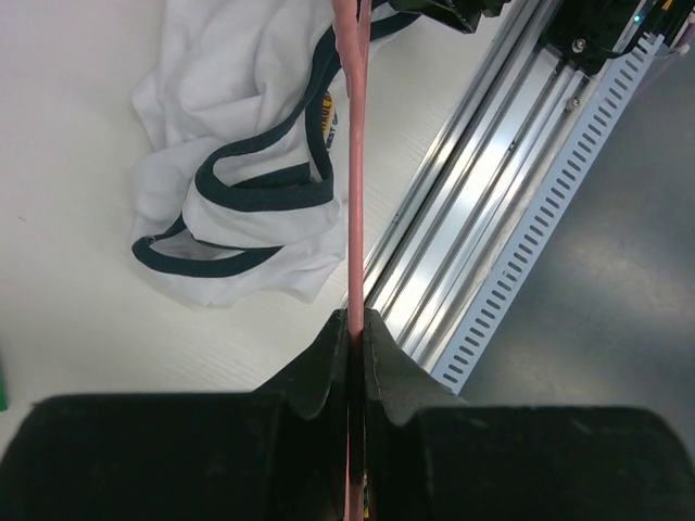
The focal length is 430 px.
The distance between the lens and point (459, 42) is four hundred one millimetres.
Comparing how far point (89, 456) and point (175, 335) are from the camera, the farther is point (175, 335).
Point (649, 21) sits four hundred thirty-two millimetres from the camera.
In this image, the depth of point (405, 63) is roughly three hundred ninety-four millimetres.
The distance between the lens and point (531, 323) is four hundred forty-seven millimetres.
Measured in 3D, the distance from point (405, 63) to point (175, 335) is three hundred thirty millimetres.
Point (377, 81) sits three hundred ninety-one millimetres from the camera.
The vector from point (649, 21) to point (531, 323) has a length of three hundred thirty-five millimetres.
